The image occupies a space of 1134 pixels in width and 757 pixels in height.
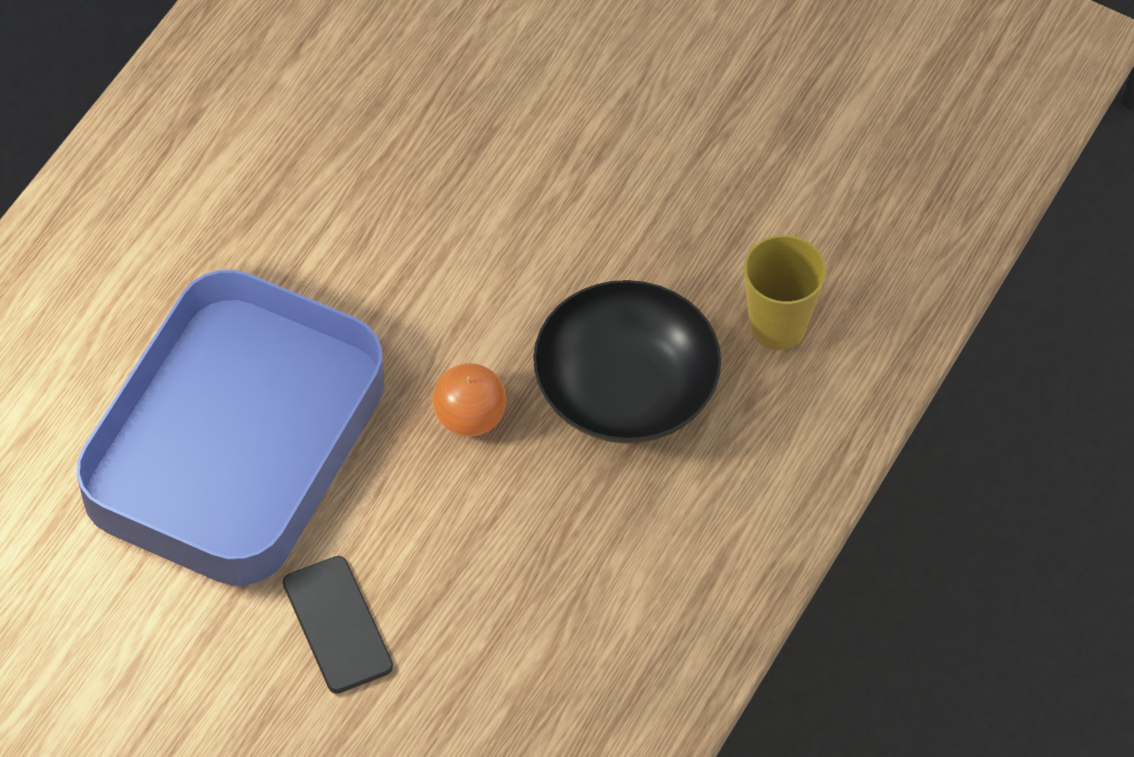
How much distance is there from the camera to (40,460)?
11.146 ft

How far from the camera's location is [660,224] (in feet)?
11.680

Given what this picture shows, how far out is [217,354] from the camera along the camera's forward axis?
3464 millimetres

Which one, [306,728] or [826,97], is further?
[826,97]

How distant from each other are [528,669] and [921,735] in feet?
2.909

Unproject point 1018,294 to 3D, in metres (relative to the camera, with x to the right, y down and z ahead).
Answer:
(0.608, -0.113, 4.346)

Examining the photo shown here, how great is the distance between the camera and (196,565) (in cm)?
331.5

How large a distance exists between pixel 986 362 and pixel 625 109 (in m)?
0.862

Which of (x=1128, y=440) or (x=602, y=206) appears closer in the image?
(x=602, y=206)

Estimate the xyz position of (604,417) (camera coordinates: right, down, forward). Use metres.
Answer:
(0.040, 0.042, 3.425)

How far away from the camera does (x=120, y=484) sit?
133.07 inches

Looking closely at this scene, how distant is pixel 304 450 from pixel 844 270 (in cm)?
62.6

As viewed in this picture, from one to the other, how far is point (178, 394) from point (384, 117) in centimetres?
42.2

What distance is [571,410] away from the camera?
3.416 meters

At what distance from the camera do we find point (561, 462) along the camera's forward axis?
11.163 ft

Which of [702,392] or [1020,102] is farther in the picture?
[1020,102]

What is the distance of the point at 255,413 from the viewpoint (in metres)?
3.426
